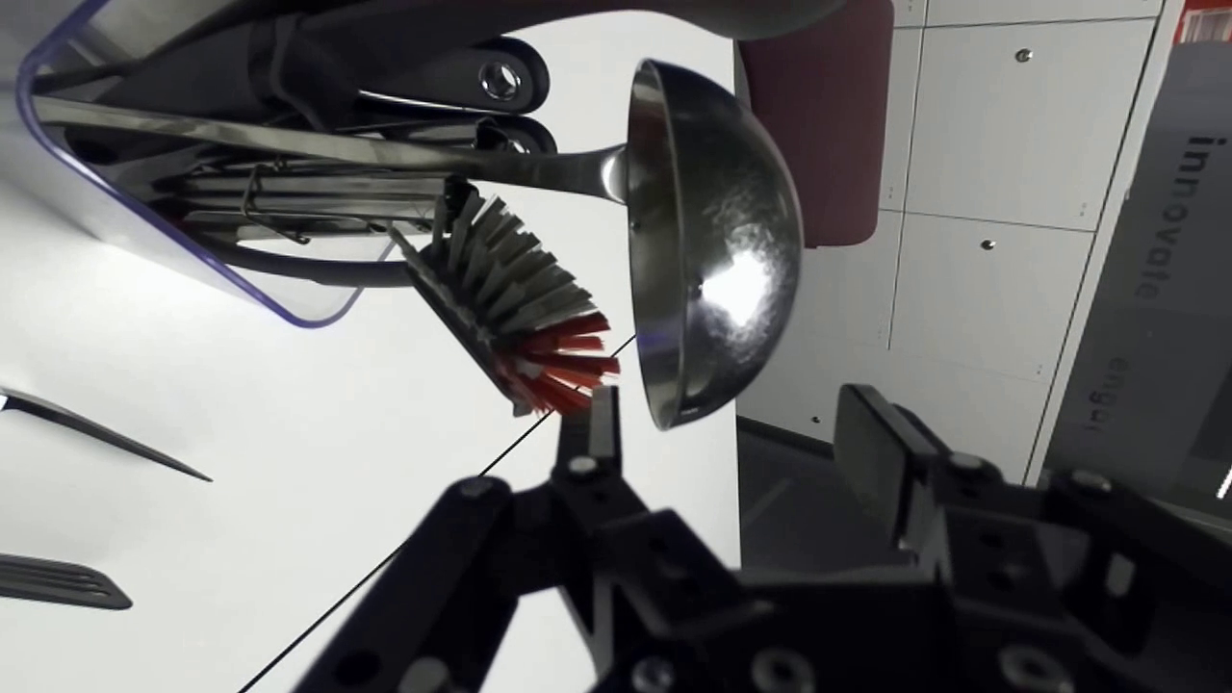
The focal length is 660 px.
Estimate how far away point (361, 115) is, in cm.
22.0
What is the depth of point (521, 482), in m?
0.595
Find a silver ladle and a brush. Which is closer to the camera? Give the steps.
Silver ladle: at (699, 179), depth ≈ 12.9 cm
Brush: at (515, 309), depth ≈ 19.5 cm
Depths: 12.9 < 19.5
Answer: silver ladle
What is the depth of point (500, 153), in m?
0.207
